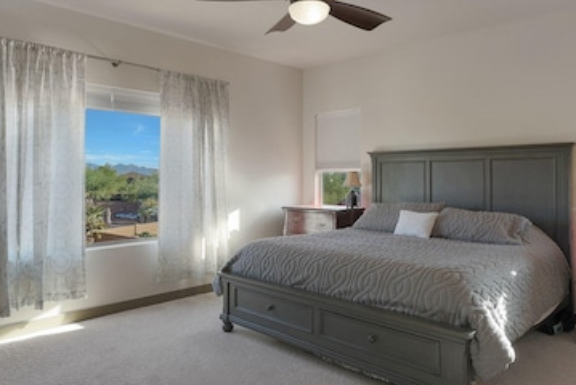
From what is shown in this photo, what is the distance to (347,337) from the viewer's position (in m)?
3.03

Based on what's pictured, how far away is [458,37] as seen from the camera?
4.72 meters

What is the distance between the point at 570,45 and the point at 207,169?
373 centimetres

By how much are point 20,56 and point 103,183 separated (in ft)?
4.42

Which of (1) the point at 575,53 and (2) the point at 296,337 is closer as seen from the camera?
(2) the point at 296,337

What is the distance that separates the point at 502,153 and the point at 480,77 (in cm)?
84

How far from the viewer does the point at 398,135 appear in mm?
5271

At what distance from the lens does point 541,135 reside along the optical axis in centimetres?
422

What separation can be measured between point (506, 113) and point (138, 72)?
3.70m

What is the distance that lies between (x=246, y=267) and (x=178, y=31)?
257cm

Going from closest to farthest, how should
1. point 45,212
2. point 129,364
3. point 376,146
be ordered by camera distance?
point 129,364, point 45,212, point 376,146

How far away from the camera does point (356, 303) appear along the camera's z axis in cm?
298

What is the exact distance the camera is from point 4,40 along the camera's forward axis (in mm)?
3621

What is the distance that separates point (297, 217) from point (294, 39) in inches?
82.4

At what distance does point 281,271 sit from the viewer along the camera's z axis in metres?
3.48

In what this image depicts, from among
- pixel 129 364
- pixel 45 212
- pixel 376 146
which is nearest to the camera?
pixel 129 364

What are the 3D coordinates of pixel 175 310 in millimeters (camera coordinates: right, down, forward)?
(-1116, 1164, 4548)

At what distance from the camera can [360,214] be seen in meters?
5.41

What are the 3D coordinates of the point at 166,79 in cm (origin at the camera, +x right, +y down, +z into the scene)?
(-127, -119, 468)

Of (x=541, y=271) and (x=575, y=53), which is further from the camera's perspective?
(x=575, y=53)

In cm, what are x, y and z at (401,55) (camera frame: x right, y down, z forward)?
(133, -160, 520)

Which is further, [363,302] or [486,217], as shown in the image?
[486,217]

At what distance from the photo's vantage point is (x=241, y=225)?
5.53 m
